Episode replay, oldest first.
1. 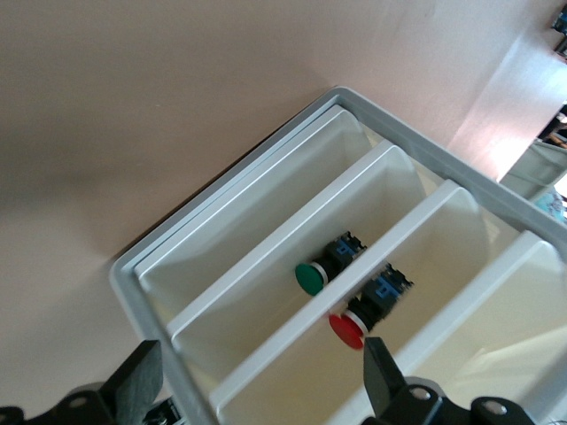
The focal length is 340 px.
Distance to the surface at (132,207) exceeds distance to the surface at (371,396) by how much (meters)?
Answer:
I'd say 0.157 meters.
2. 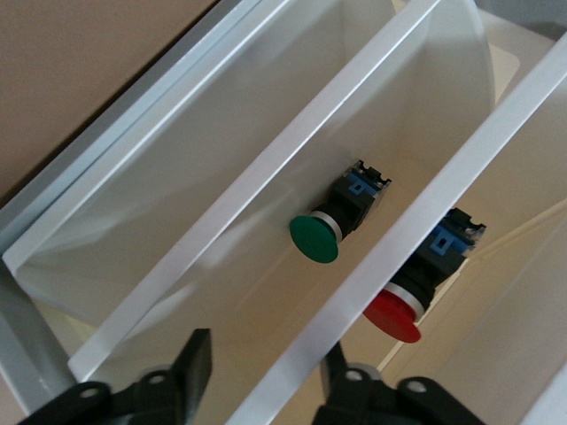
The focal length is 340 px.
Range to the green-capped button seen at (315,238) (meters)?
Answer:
Roughly 0.222 meters from the viewpoint.
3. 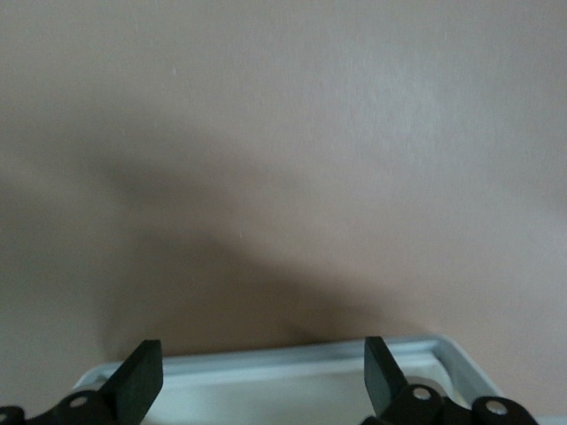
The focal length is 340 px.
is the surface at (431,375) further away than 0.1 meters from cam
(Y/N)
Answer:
Y.
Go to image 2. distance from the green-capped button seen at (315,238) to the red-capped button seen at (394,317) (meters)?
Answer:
roughly 0.067 meters
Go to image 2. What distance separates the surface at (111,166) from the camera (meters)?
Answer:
The surface at (111,166) sits about 0.174 meters away.
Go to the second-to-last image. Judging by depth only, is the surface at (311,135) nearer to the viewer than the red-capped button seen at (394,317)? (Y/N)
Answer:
Y.
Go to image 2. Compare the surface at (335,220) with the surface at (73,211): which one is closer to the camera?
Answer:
Should be the surface at (73,211).
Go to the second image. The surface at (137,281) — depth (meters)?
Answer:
Somewhere near 0.236 meters.
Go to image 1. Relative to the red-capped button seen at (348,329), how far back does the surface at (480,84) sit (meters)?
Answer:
Around 0.251 meters, I think.
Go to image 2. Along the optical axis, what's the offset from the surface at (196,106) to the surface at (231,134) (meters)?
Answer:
The gap is 0.034 meters.
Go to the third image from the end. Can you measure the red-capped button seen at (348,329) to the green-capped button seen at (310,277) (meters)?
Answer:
My estimate is 0.066 meters.
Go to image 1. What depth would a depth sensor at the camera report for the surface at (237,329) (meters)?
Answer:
0.340 meters.
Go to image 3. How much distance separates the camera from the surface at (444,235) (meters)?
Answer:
About 0.254 meters.
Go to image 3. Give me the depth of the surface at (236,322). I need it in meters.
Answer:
I'd say 0.268 meters.
